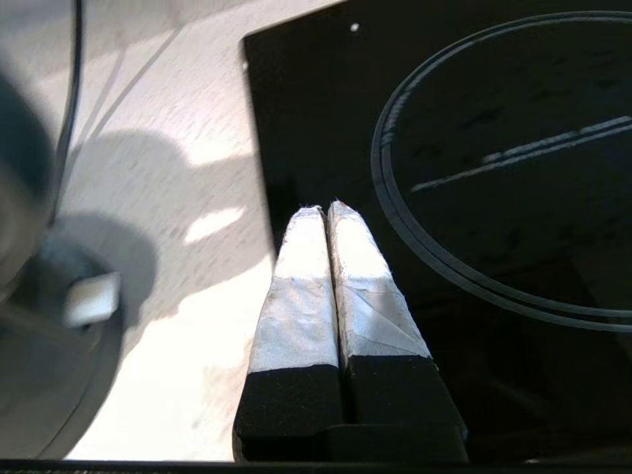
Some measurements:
[INFO] pixel 596,104 camera distance (mm): 242
[INFO] which nearer pixel 146,384 or pixel 480,85: pixel 146,384
[INFO] measured distance pixel 481,342 to pixel 449,195 (mm): 82
[INFO] pixel 443,235 distance from pixel 596,104 (mm): 113
[INFO] camera range to pixel 443,235 (mm): 227
